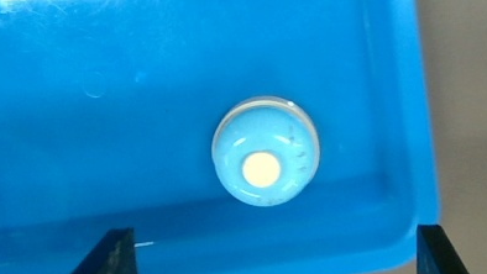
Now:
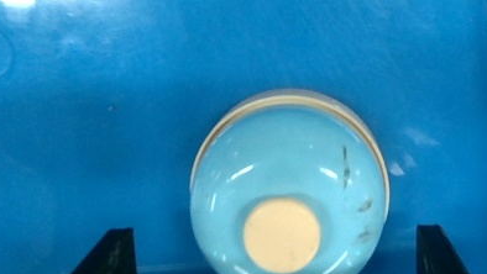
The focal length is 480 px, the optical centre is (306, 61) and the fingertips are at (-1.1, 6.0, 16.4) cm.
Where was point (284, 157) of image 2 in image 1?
[260, 132]
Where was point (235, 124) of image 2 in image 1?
[235, 117]
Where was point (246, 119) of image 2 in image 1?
[241, 114]
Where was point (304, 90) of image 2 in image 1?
[271, 96]
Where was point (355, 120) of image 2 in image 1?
[297, 110]
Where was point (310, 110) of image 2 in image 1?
[274, 108]
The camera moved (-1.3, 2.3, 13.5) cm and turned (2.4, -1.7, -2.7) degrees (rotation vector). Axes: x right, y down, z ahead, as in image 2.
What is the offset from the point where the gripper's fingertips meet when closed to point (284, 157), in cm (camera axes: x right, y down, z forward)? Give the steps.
Same point in image 1: (260, 132)
Lens distortion: small, but the shift is too small to rely on once the turn is undone
Estimated depth ≈ 13.3 cm
Right of the camera = (x - centre x) * depth / focal length = (284 - 306) * 13.3 / 480 = -0.6 cm
Down from the camera = (y - centre y) * depth / focal length = (157 - 61) * 13.3 / 480 = 2.7 cm
From the fingertips = (right, down, depth) - fingertips = (-0.6, 2.7, 13.3) - (-1.1, 6.0, 16.4) = (0.5, -3.3, -3.1) cm
If I closed now, would that point be between the fingertips? no
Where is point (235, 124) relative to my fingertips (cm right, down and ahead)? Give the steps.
Same point in image 1: (235, 117)
Lens distortion: small, but the shift is too small to rely on once the turn is undone
Estimated depth ≈ 14.6 cm
Right of the camera = (x - centre x) * depth / focal length = (235 - 306) * 14.6 / 480 = -2.2 cm
Down from the camera = (y - centre y) * depth / focal length = (124 - 61) * 14.6 / 480 = 1.9 cm
From the fingertips = (right, down, depth) - fingertips = (-2.2, 1.9, 14.6) - (-1.1, 6.0, 16.4) = (-1.1, -4.1, -1.8) cm
If I closed now, would that point be between the fingertips? no
